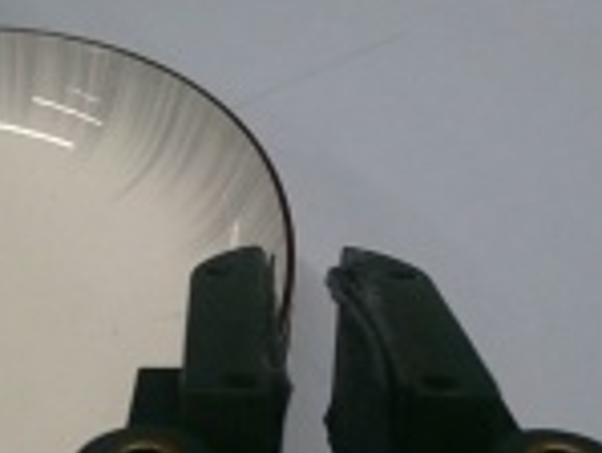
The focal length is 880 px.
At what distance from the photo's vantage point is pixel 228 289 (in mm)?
97

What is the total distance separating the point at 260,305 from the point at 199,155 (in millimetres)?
126

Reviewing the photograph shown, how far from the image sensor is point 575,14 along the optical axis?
36.4 cm

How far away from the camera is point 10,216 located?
236 mm

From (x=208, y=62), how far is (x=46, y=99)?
9.3 cm

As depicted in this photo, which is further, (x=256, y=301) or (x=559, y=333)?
(x=559, y=333)

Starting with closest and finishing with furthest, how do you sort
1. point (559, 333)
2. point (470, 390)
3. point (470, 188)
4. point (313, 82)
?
point (470, 390) < point (559, 333) < point (470, 188) < point (313, 82)

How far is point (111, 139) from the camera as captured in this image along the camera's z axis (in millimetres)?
232

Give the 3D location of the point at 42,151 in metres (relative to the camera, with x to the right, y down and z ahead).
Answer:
(-0.072, -0.020, 0.240)

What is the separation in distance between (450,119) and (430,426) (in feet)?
0.77

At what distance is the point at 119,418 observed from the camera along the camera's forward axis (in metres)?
0.19

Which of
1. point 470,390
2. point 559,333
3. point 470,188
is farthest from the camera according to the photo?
point 470,188

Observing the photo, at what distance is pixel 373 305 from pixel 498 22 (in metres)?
0.28

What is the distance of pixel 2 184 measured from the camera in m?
0.24

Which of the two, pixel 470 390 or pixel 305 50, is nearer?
pixel 470 390

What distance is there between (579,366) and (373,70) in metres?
0.14

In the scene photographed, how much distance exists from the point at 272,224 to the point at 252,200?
0.01 metres

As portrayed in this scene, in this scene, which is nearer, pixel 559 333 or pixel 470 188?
pixel 559 333

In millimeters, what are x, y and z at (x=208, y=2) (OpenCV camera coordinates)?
(-38, -89, 359)

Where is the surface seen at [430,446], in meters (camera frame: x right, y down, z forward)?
(0.011, 0.019, 0.076)

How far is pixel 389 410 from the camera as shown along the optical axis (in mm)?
79

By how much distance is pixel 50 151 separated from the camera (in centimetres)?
24.0

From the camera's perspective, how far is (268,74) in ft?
1.04
